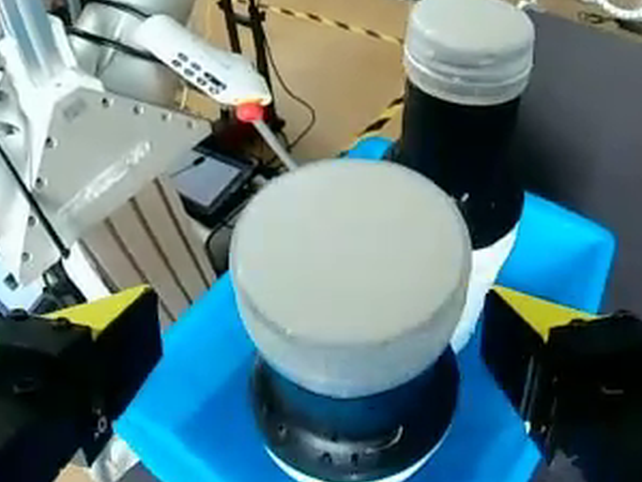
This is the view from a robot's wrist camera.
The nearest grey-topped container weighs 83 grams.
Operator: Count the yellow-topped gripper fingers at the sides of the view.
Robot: There are two of them.
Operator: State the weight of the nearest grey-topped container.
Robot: 83 grams
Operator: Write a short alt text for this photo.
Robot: Two black and white containers with pale grey tops stand on a bright blue surface, with black and yellow gripper fingers on either side.
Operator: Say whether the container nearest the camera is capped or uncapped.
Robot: It is capped.
Operator: I'm wondering how far the spot at pixel 292,52 is from the spot at pixel 617,63. Use centimetres.
Robot: ~171.0 centimetres
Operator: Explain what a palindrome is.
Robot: A palindrome is a word or phrase that reads the same forwards and backwards.
Operator: How much is the distance from the cap near 349,273 to the spot at pixel 602,243 in centimetres?
Robot: ~20.4 centimetres
